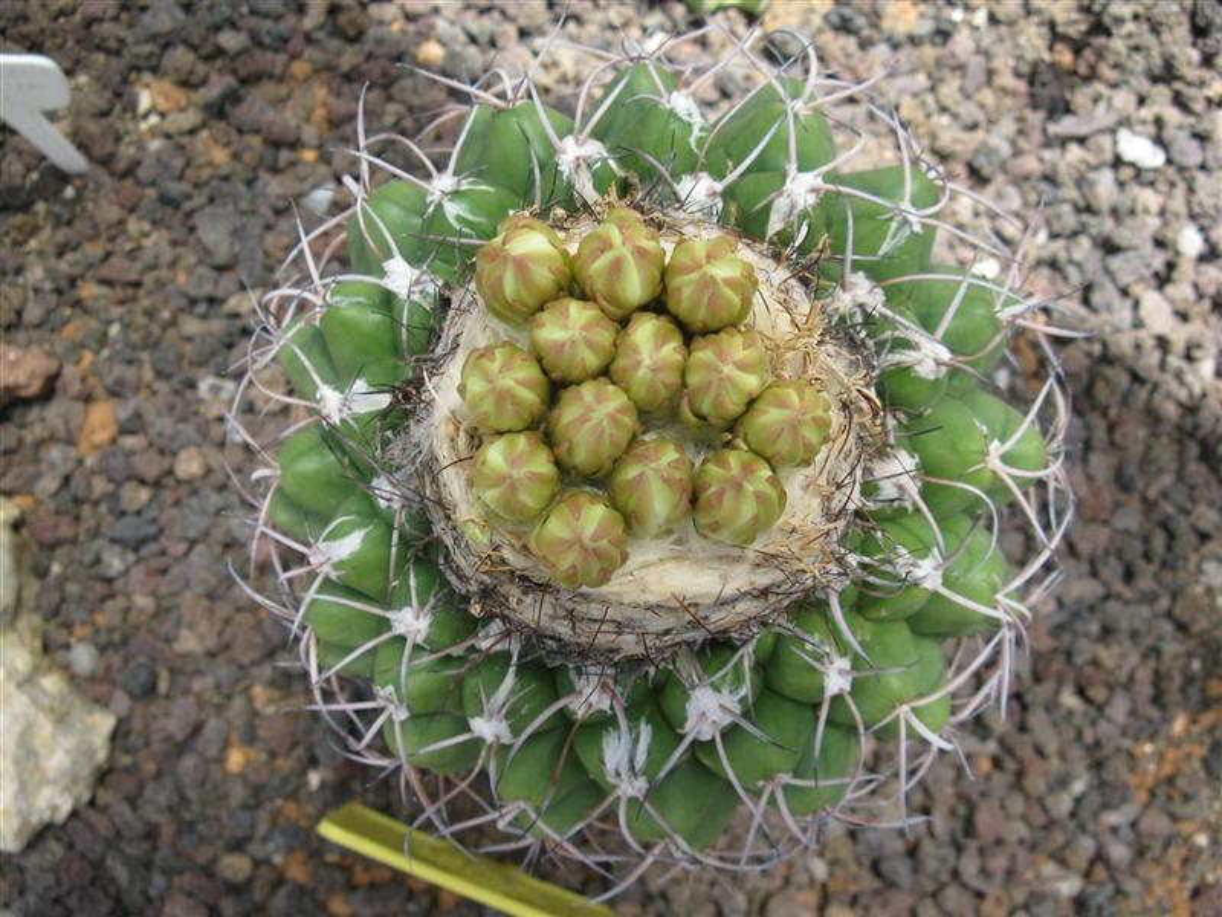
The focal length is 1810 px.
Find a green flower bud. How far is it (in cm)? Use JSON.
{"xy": [620, 263], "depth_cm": 35.2}
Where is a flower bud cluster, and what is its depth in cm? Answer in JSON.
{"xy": [628, 395], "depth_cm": 35.0}
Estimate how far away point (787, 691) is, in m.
0.413
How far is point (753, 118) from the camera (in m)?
0.428
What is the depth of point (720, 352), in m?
0.350
